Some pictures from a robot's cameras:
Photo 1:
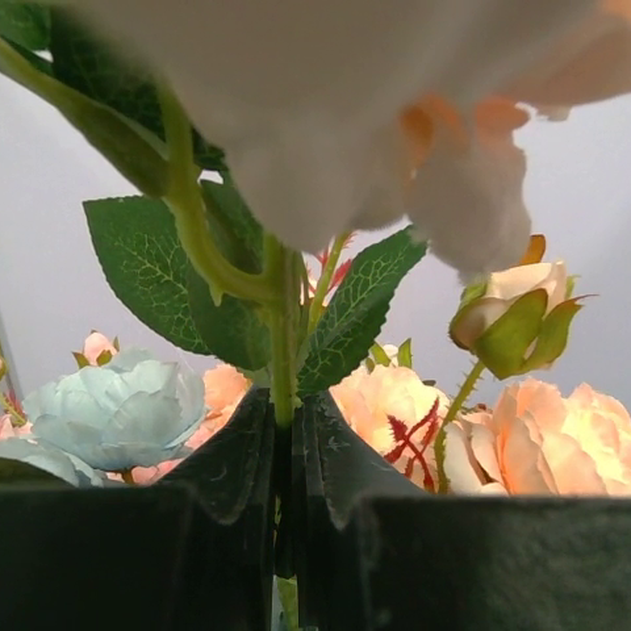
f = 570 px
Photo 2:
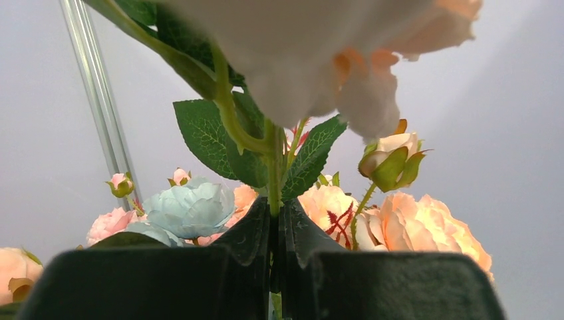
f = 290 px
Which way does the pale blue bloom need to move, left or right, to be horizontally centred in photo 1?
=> Right.
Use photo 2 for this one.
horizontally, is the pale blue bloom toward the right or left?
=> Left.
